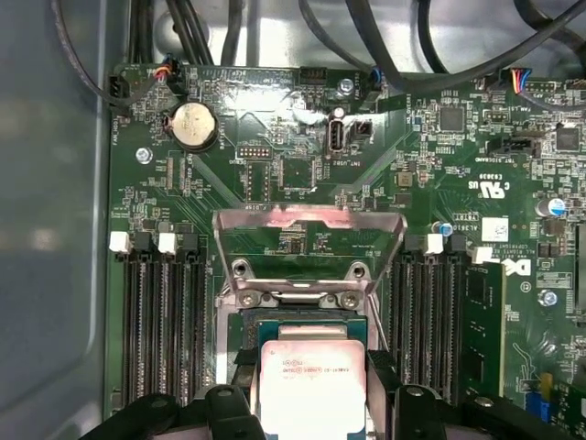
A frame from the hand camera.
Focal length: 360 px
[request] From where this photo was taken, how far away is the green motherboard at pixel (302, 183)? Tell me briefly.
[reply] The distance between the lens and the green motherboard at pixel (302, 183) is 175mm.
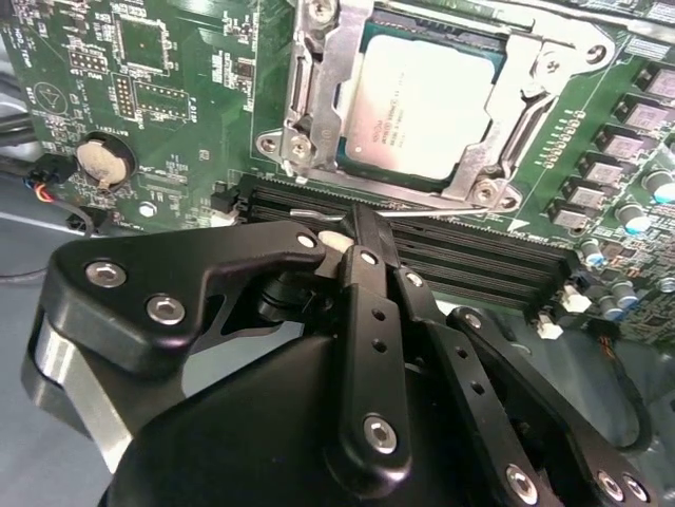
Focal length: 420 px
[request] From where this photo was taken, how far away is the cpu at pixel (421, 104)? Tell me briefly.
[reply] The distance between the lens and the cpu at pixel (421, 104) is 133mm.
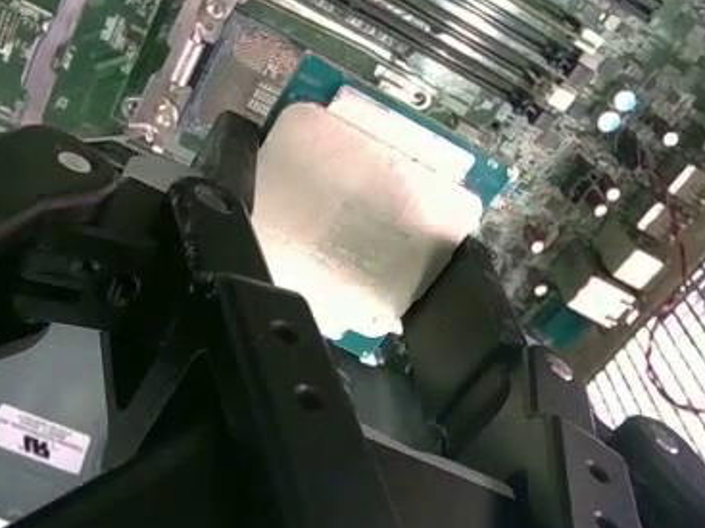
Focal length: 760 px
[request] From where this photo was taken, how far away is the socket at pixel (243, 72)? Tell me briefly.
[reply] The distance between the lens and the socket at pixel (243, 72) is 280mm.
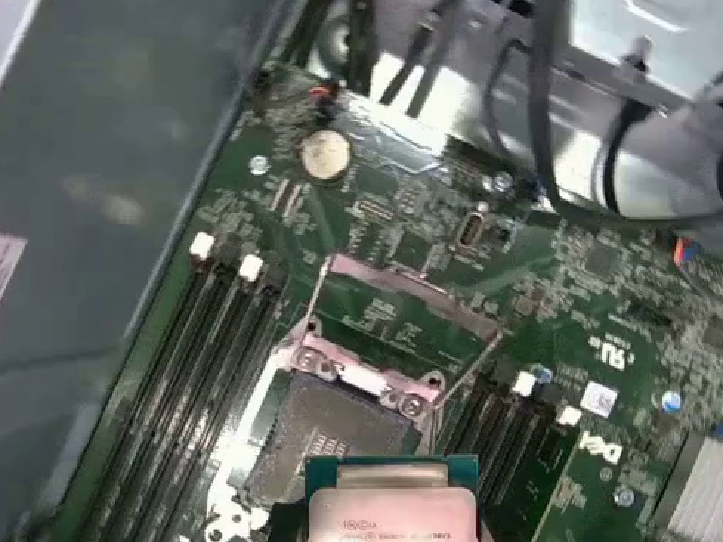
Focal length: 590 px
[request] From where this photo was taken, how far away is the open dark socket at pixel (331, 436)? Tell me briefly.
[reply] The distance between the lens and the open dark socket at pixel (331, 436) is 236mm.
